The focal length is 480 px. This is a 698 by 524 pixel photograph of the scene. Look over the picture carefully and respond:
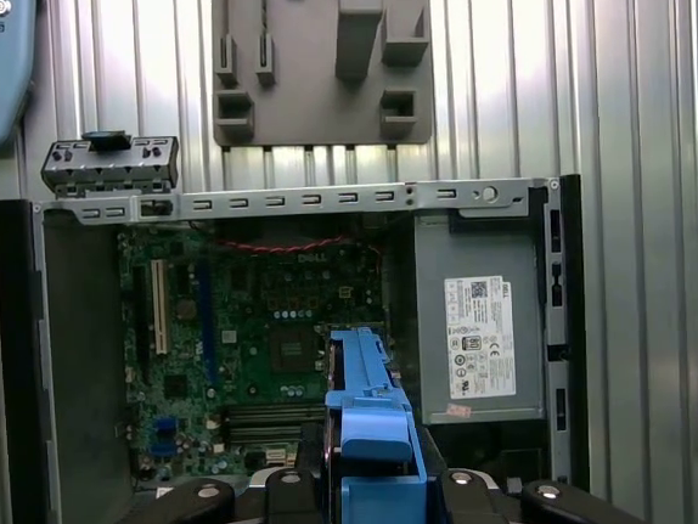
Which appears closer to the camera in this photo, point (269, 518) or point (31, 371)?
point (269, 518)

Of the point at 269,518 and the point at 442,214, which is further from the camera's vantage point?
the point at 442,214

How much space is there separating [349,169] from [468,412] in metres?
0.25

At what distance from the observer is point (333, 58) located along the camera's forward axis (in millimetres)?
453

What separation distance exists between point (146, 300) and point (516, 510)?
40.1cm

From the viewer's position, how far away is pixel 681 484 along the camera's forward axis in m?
0.48

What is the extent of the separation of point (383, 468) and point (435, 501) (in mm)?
14

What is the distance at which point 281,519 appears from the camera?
9.0 cm

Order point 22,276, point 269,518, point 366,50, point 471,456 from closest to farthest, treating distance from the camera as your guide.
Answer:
1. point 269,518
2. point 22,276
3. point 366,50
4. point 471,456

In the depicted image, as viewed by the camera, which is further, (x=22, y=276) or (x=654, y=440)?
(x=654, y=440)

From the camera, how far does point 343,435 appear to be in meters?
0.12

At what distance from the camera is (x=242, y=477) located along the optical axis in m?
0.45

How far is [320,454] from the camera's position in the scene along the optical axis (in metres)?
0.13

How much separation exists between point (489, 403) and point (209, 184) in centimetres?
31.7

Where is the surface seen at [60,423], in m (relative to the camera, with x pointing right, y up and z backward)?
(-0.186, -0.104, -0.303)

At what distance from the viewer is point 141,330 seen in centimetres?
43.9

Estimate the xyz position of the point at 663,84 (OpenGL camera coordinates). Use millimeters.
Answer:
(308, 174, -472)

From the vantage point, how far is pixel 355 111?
455mm

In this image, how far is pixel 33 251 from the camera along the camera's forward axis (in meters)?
0.29

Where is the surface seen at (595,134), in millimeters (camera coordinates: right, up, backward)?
(240, 125, -471)

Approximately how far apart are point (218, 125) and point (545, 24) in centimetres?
32.9

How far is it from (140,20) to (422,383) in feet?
1.40

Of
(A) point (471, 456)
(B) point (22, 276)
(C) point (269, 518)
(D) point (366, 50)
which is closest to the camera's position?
(C) point (269, 518)
